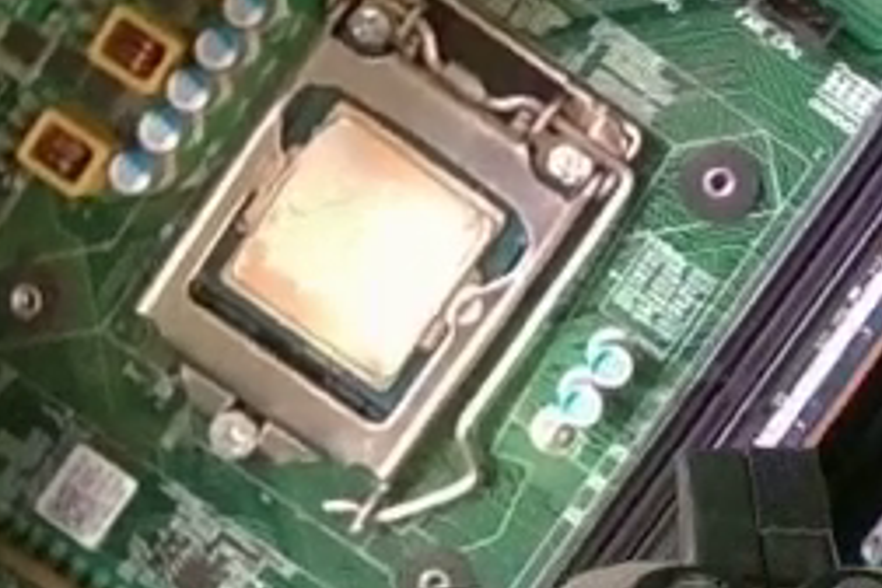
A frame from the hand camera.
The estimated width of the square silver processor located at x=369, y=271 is 5.0 centimeters.
